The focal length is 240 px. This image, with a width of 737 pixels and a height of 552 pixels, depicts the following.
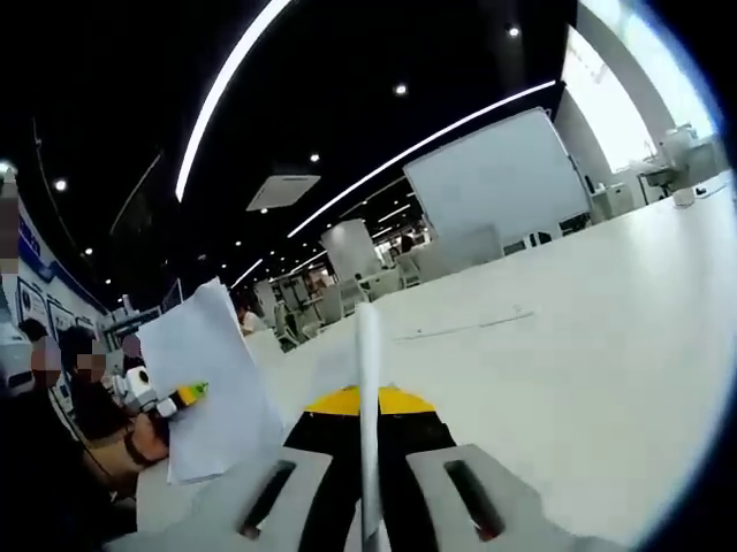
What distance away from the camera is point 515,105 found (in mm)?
2943

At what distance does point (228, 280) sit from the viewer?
5101 mm

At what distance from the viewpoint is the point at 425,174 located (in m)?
1.206

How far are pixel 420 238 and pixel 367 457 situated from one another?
4872 mm

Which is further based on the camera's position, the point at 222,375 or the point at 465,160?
the point at 465,160

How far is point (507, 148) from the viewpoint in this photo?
0.970 meters

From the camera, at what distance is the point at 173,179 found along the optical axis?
1985 mm

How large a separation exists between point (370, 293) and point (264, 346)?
2.105 meters

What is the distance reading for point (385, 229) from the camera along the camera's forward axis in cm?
502.3

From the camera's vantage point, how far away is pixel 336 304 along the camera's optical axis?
2710mm

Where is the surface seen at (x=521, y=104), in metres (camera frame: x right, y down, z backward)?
(2.791, -3.227, -2.908)

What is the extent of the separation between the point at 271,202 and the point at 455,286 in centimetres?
355.5

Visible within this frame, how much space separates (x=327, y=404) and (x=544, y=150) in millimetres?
1400

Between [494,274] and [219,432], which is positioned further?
[494,274]

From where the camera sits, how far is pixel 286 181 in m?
3.130

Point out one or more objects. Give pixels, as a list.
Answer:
- printing papers (366,380)
- white tabletop (577,334)

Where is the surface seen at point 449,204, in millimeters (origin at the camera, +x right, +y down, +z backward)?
(424, -397, -1188)

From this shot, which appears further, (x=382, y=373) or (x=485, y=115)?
(x=485, y=115)
